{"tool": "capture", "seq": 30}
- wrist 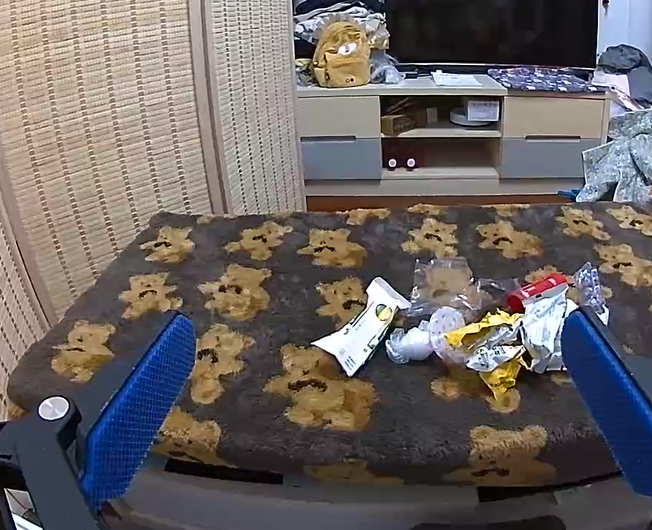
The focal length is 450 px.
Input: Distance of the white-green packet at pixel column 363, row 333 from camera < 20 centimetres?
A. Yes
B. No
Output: B.
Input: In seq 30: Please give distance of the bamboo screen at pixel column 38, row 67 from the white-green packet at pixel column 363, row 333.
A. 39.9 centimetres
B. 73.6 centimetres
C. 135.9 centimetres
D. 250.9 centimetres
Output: B.
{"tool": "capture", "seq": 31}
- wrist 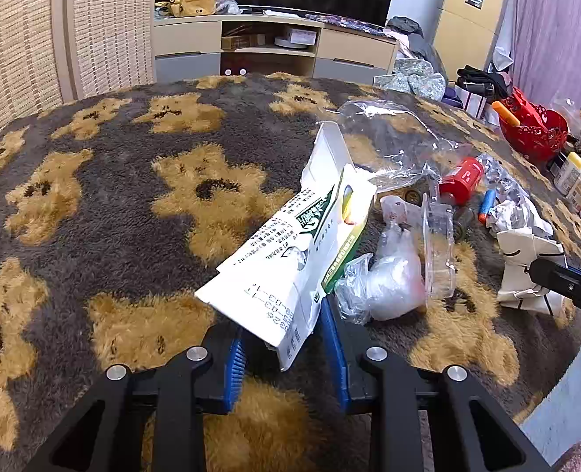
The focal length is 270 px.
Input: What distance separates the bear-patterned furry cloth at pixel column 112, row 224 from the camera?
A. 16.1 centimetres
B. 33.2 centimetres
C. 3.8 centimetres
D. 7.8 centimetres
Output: A.
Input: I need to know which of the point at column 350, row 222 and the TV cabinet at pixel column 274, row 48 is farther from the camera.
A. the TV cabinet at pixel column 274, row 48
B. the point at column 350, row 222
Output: A.
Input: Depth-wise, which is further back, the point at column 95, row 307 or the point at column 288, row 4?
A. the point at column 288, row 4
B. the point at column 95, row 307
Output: A.
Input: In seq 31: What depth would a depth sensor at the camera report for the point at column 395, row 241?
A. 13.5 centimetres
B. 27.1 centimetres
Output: A.
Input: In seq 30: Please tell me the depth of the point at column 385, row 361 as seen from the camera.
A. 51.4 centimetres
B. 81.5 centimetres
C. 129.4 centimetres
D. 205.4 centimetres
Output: A.
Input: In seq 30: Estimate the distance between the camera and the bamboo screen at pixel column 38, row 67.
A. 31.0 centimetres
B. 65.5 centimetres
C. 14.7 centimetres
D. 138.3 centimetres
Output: B.
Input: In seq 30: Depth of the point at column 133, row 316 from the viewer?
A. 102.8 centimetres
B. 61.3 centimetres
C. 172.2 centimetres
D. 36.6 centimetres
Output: B.
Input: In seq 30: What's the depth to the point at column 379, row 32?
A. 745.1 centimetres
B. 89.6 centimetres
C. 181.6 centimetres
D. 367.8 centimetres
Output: C.
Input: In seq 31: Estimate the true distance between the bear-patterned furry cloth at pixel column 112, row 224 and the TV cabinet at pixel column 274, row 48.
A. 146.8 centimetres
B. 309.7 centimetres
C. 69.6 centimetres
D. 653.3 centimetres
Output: A.
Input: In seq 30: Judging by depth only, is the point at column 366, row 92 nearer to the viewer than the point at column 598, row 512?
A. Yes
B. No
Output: B.
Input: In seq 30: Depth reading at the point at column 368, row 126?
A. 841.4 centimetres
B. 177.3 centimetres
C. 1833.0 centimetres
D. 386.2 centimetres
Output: B.
